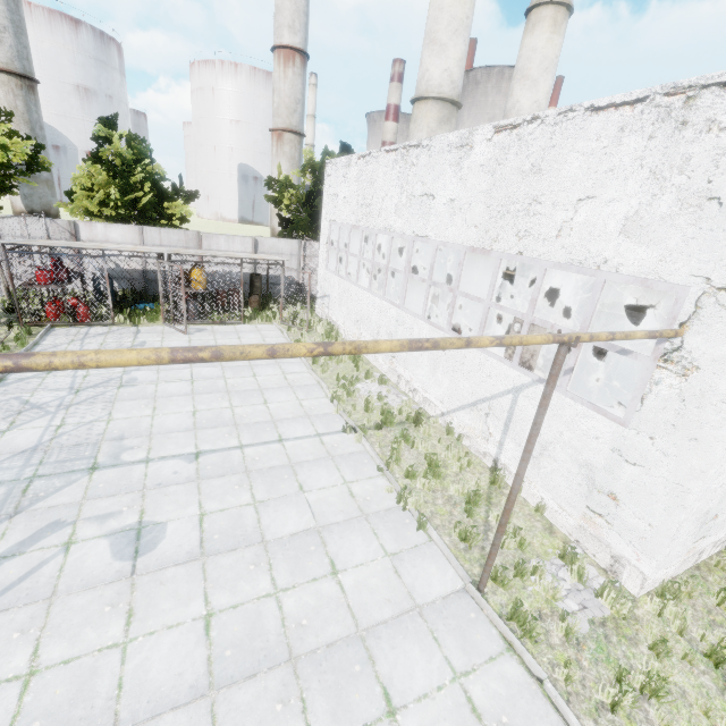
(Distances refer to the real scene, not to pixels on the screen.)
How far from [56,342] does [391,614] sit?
14.9 meters

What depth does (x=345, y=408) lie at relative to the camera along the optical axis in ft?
37.2

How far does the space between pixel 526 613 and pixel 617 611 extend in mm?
1797

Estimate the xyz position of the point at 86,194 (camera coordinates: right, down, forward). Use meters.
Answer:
(-14.03, -8.56, 18.44)

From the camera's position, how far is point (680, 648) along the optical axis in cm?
563

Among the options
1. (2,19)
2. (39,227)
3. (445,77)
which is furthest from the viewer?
(2,19)

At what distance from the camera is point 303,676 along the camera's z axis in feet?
15.5

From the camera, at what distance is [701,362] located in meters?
5.36

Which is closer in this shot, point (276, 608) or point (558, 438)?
point (276, 608)

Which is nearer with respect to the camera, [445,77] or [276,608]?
[276,608]

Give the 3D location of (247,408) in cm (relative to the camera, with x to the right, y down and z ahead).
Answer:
(-338, 135, 1066)

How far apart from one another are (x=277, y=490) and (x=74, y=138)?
10231 cm

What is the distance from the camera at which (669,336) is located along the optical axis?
5395mm

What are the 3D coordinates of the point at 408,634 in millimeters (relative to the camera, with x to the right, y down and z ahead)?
(677, 4005, 5352)

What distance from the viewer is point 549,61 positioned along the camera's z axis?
22.2 metres

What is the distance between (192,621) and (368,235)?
19.3m

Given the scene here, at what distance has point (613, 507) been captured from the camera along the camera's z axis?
664 centimetres

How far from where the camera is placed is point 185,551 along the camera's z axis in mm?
6113

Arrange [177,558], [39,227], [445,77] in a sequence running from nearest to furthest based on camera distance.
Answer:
[177,558] < [39,227] < [445,77]

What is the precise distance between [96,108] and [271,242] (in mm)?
87778

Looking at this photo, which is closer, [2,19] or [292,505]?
[292,505]

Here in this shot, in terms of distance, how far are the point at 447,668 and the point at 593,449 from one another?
14.9 ft

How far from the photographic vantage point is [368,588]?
19.4 feet
